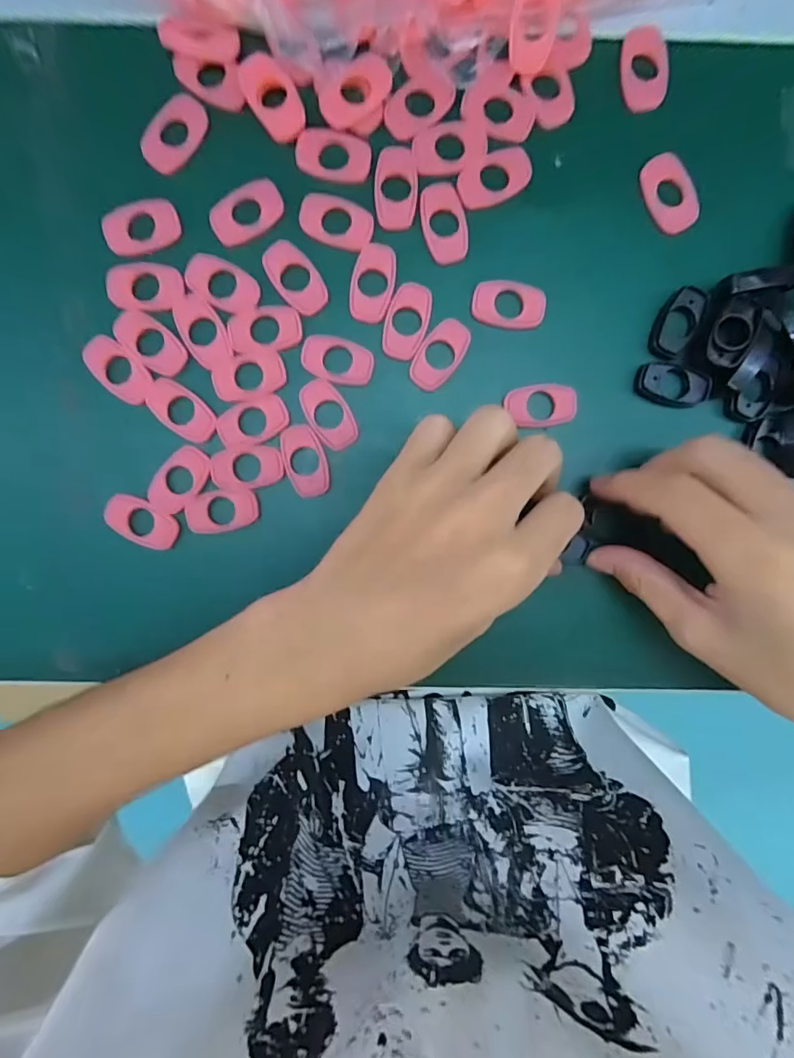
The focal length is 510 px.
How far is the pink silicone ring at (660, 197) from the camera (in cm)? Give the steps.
Opposite edges: (653, 157), (687, 231)
Actual span ≈ 3.6 cm
Span in the image = √((687 - 653)² + (231 - 157)²) = 81 px
Depth = focal length × actual span / span in the image = 510 × 3.6 / 81 = 22.7 cm
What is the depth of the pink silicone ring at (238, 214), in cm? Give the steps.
Opposite edges: (214, 234), (280, 194)
Actual span ≈ 3.4 cm
Span in the image = √((280 - 214)² + (234 - 194)²) = 77 px
Depth = focal length × actual span / span in the image = 510 × 3.4 / 77 = 22.5 cm
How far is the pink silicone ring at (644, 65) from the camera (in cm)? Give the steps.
Opposite edges: (644, 26), (644, 113)
Actual span ≈ 3.7 cm
Span in the image = 113 - 26 = 87 px
Depth = focal length × actual span / span in the image = 510 × 3.7 / 87 = 21.7 cm
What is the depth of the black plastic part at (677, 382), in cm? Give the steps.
Opposite edges: (634, 378), (711, 393)
Actual span ≈ 3.6 cm
Span in the image = √((711 - 634)² + (393 - 378)²) = 78 px
Depth = focal length × actual span / span in the image = 510 × 3.6 / 78 = 23.5 cm
